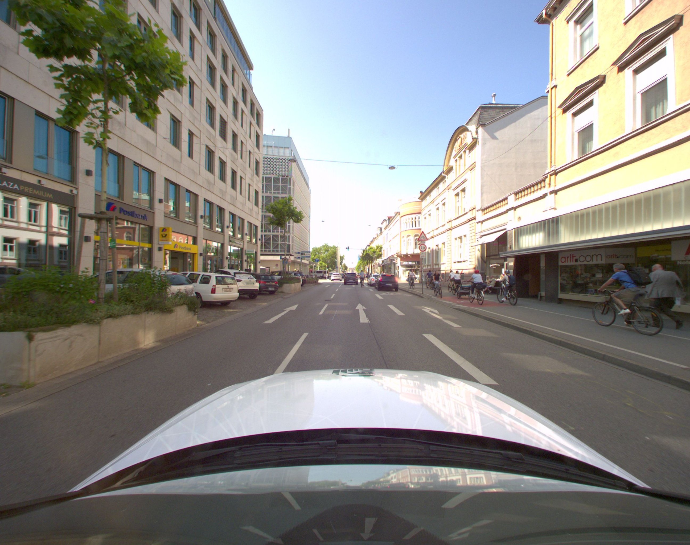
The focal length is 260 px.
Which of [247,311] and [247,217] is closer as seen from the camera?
[247,311]

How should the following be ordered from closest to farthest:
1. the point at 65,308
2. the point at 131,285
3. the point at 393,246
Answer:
1. the point at 65,308
2. the point at 131,285
3. the point at 393,246

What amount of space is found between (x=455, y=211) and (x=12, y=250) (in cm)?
4766

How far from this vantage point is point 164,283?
676 cm

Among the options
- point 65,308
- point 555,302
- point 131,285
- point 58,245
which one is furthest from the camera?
point 58,245

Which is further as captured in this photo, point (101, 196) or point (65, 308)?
point (101, 196)

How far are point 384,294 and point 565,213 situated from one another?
1075 cm

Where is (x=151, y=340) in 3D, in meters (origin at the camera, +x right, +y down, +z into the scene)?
(-4.43, 1.52, 5.75)

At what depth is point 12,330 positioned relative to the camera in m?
3.70

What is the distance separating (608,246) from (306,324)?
38.8 feet

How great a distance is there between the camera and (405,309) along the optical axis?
11.2m

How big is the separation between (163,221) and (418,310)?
61.4ft

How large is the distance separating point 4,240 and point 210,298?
119ft

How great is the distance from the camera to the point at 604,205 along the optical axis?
10.2m

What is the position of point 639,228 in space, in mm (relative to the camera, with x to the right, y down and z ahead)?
(9982, -1457, 8908)

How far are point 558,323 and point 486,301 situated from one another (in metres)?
6.39

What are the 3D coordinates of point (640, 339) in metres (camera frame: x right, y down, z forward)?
(6.70, 1.56, 5.96)

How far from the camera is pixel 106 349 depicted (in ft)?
15.5

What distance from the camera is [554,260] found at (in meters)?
12.7

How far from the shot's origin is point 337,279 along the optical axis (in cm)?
4457

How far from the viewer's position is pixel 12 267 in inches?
1116

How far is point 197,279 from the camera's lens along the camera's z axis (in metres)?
10.6

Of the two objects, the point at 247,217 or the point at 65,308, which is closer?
the point at 65,308
